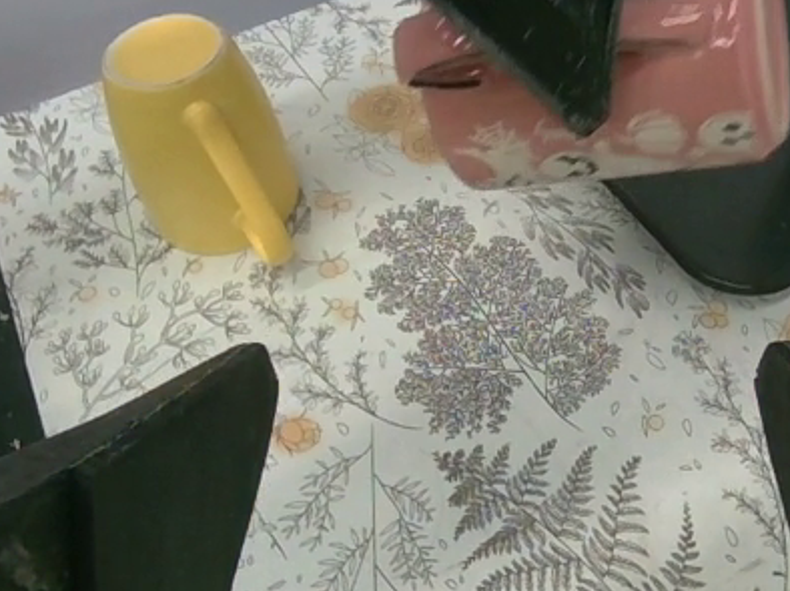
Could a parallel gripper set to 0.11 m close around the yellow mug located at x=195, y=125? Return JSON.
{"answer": true}
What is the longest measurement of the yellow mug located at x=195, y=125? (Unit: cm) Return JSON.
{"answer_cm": 11.9}
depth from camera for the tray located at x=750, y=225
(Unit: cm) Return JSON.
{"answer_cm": 45.6}
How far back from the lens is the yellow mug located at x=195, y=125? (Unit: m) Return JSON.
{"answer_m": 0.388}
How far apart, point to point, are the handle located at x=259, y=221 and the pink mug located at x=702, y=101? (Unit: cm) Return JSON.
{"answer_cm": 22.6}
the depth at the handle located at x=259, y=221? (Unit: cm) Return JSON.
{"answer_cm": 40.8}
